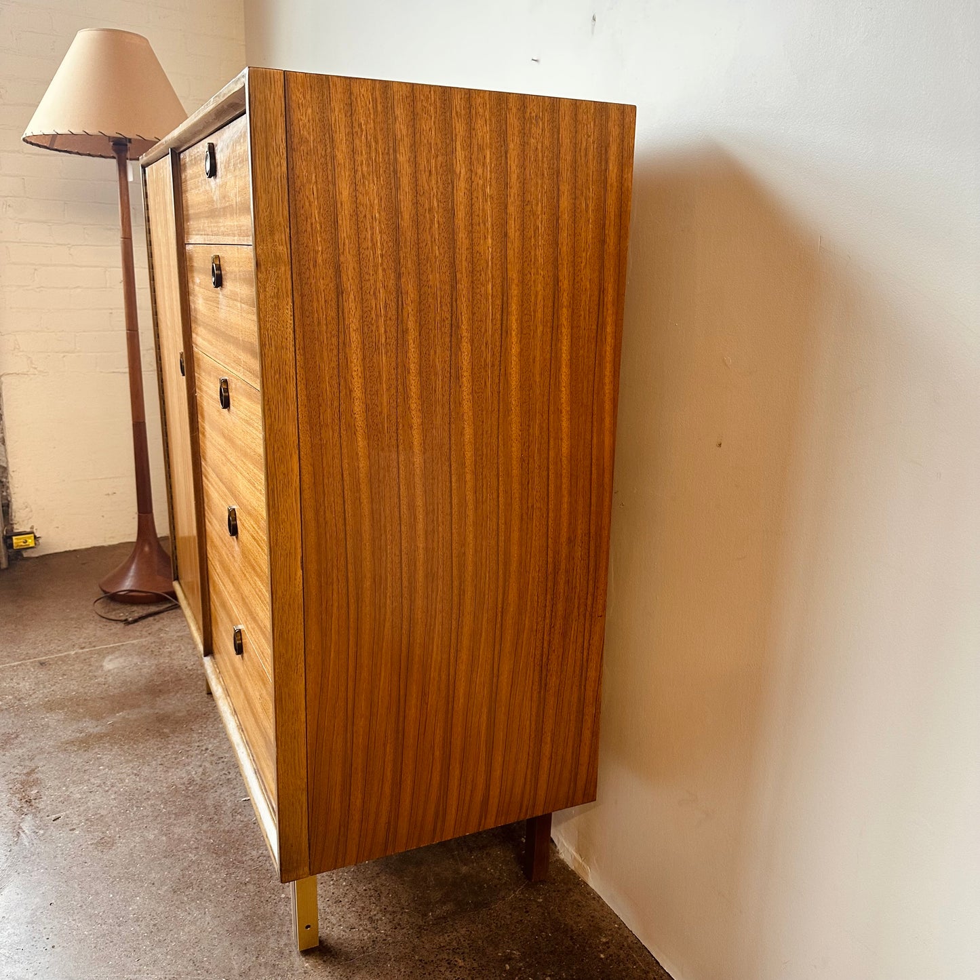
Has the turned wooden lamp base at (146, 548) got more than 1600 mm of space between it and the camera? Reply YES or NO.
YES.
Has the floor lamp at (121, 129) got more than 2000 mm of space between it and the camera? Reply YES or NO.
YES.
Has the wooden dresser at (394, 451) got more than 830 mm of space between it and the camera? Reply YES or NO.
YES.
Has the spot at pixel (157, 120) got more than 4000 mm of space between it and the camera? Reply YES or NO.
NO.
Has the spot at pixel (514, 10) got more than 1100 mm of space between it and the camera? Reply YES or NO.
YES.
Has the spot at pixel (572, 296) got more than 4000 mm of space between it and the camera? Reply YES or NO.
NO.
